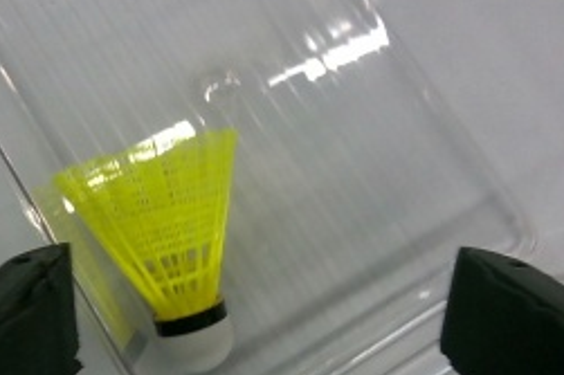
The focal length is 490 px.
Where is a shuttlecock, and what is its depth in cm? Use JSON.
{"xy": [144, 194], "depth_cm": 18.7}
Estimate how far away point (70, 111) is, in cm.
20.7
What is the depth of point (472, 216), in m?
0.20
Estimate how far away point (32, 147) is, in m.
0.20
